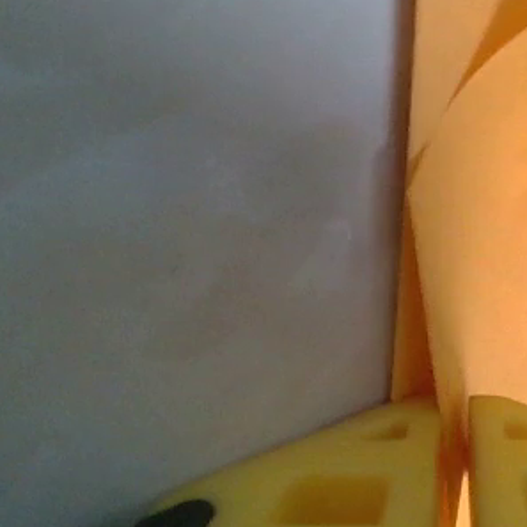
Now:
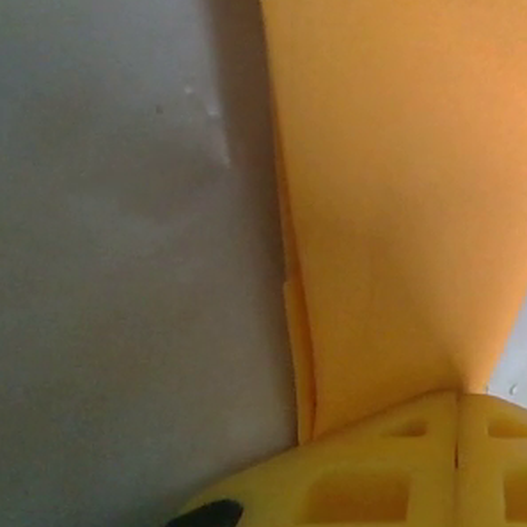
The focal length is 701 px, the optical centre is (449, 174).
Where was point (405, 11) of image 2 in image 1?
[489, 284]
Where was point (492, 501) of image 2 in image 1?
on the gripper
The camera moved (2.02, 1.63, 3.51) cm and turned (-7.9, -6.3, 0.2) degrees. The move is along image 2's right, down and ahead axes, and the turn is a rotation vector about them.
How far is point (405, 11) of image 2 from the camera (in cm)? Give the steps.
Match in image 1: (489, 284)
Lens distortion: small
Corrected for the turn = (489, 284) rotated by (7.9, 6.3, -0.2) degrees = (567, 187)
Shift in y = 187 - 11 = 176 px
Pixels from centre = 187 - 174 = 13 px
Depth = (focal length * move down - pixels from centre * move ahead) / shift = (701 * 1.63 - 13 * 3.51) / 176 = (1142.63 - 45.63) / 176 = 1097 / 176 = 6.2 cm
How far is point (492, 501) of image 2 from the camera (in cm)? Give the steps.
Match in image 1: it moves with the camera, so can't triangulate
Estimated depth: about 6.5 cm
